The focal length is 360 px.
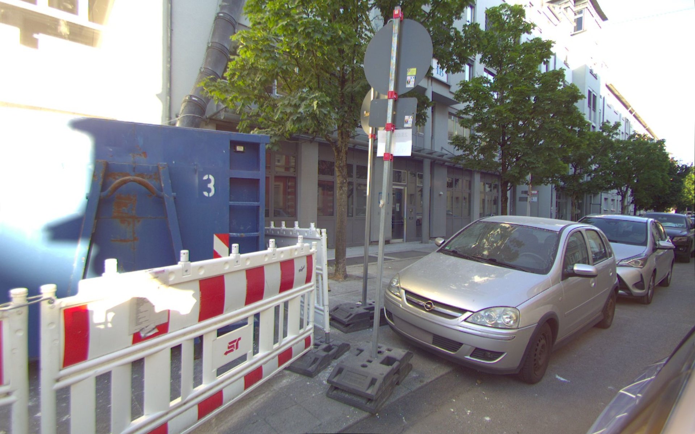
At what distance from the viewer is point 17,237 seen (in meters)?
2.76

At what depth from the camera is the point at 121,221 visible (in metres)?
3.12

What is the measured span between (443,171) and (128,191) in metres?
15.2

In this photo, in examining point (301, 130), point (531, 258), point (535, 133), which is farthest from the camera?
point (535, 133)

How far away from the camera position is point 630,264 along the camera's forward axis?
6.21m

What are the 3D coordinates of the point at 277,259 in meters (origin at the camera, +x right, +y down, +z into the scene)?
(-1.71, 1.17, 9.32)

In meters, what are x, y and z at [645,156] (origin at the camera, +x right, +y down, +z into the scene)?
(20.29, -3.61, 24.04)

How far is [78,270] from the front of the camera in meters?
2.83

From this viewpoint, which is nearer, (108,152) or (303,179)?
(108,152)

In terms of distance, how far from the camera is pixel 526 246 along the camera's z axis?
4.02 meters

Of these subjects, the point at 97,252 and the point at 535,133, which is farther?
the point at 535,133

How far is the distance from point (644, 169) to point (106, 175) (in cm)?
3384

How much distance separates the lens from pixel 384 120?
3.01 m

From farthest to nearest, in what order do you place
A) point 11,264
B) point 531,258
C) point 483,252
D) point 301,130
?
point 301,130 > point 483,252 > point 531,258 > point 11,264

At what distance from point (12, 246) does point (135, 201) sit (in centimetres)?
89

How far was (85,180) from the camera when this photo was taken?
9.67 feet

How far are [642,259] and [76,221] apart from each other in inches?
319

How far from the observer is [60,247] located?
2893mm

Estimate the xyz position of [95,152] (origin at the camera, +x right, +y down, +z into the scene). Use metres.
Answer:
(-2.06, -0.49, 3.00)

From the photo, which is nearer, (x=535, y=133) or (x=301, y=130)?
(x=301, y=130)

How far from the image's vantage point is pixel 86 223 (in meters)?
2.83

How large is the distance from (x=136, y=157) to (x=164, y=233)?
682 millimetres

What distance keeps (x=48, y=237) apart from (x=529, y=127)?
42.2 feet
